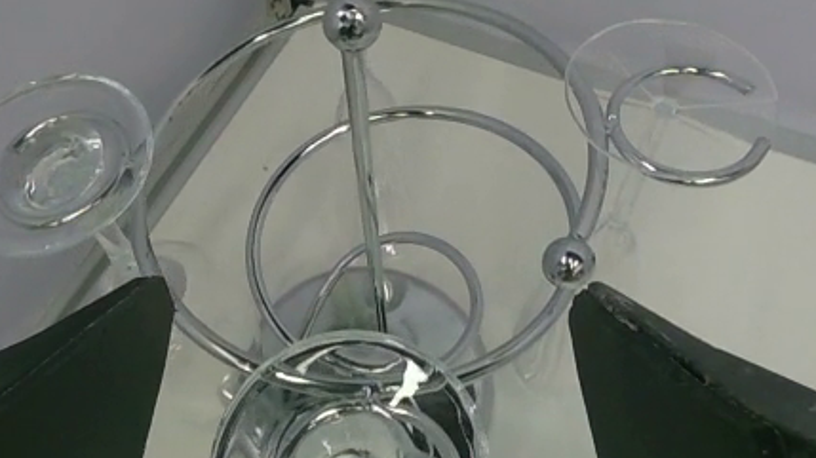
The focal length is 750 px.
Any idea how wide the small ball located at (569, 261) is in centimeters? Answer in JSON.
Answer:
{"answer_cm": 1.3}
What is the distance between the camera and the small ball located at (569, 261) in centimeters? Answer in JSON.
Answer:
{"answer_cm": 19.2}
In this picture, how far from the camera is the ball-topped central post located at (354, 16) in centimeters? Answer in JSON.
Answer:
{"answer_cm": 17.0}
